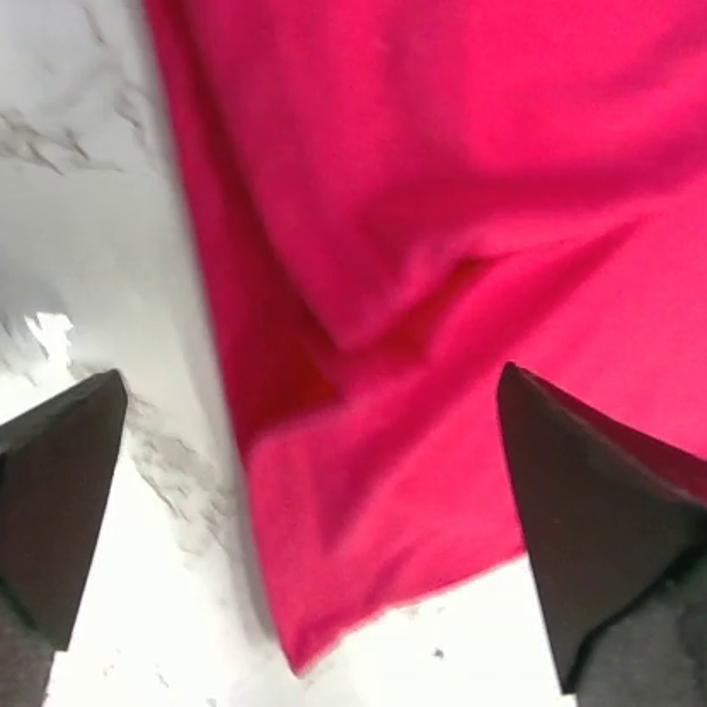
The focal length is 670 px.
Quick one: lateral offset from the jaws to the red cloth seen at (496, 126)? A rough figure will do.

48 millimeters to the right

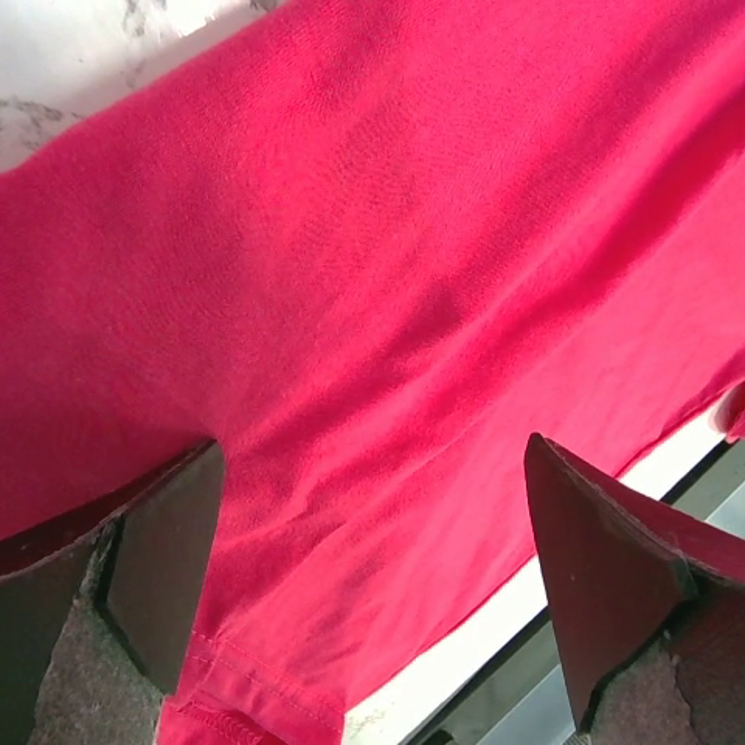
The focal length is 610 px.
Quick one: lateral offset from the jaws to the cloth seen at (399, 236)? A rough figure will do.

8 millimeters to the right

